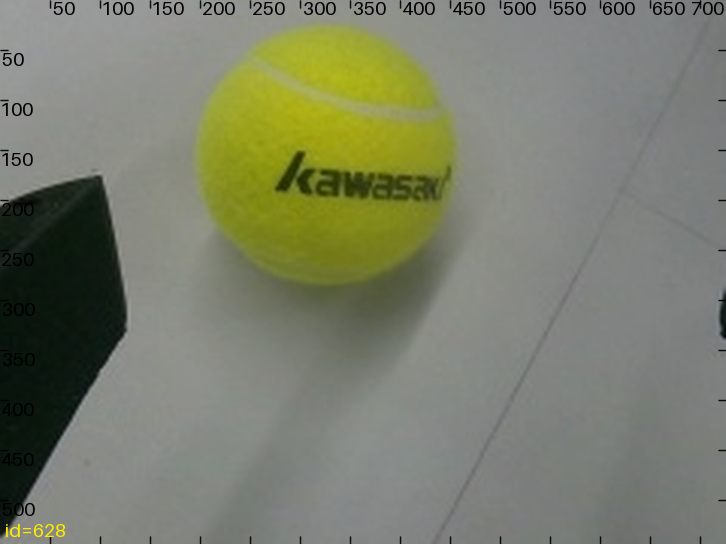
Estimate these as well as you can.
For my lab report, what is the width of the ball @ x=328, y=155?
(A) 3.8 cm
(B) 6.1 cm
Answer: (B) 6.1 cm
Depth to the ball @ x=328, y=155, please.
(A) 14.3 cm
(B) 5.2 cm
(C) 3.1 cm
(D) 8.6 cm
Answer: (A) 14.3 cm
